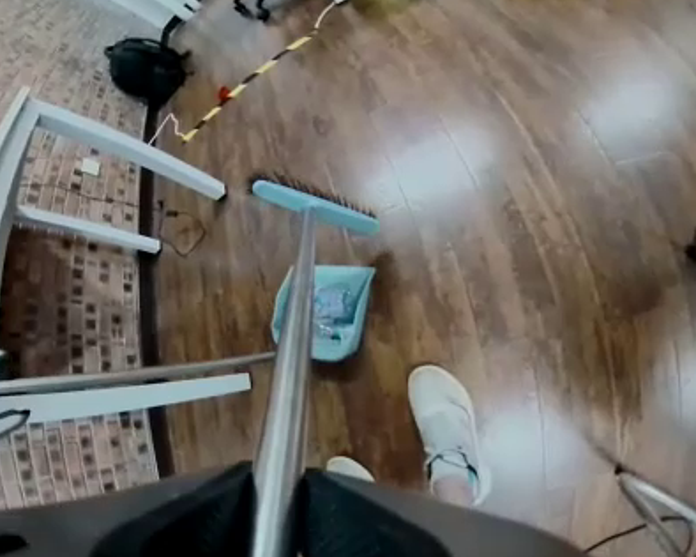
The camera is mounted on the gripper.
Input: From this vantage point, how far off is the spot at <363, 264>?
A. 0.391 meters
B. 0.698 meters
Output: B.
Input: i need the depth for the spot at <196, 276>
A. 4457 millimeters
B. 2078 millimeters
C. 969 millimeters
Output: C.
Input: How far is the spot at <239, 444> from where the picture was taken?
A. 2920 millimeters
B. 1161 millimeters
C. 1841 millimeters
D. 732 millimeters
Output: D.
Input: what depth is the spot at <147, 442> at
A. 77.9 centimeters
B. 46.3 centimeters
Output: A.
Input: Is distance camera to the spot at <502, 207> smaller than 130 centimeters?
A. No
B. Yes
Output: B.
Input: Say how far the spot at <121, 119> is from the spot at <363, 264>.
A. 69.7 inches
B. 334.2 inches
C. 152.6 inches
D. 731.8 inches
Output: A.
